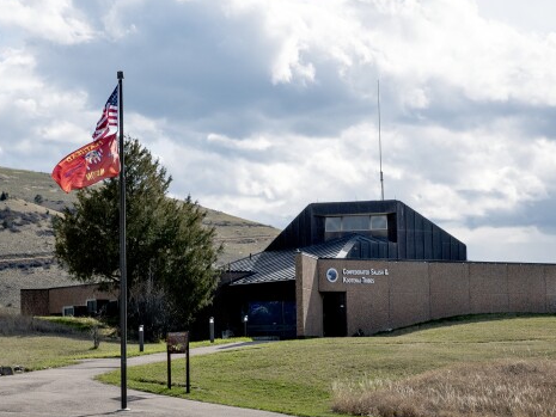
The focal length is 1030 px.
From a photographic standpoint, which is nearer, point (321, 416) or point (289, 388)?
point (321, 416)

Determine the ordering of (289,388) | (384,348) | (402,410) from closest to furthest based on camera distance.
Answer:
(402,410) < (289,388) < (384,348)

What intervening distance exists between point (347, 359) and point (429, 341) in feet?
32.1

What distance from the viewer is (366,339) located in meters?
44.2

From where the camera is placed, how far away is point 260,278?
182 feet

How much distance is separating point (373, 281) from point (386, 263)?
1.30 meters

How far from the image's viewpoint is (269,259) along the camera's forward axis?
199 feet

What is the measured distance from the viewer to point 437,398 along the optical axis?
26.2 metres

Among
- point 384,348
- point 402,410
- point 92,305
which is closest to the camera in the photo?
point 402,410

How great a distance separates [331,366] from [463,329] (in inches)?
678

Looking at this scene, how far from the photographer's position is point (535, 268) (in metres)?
59.1

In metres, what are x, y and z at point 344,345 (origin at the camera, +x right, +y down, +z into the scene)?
(2.57, 5.29, 39.85)

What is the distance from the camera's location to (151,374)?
30.8m

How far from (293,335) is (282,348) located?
1213 cm

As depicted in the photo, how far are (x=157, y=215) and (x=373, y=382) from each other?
30.0 metres

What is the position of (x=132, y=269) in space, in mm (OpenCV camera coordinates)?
(-8100, 3388, 57381)

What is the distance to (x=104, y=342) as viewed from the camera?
48671mm

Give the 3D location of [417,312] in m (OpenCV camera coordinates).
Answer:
(7.36, 5.48, 54.52)

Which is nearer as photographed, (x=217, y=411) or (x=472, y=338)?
(x=217, y=411)

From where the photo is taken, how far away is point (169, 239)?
5746 centimetres

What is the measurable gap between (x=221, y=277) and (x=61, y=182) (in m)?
35.7

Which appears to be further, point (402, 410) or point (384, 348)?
point (384, 348)

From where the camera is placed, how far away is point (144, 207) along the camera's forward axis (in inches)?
2261
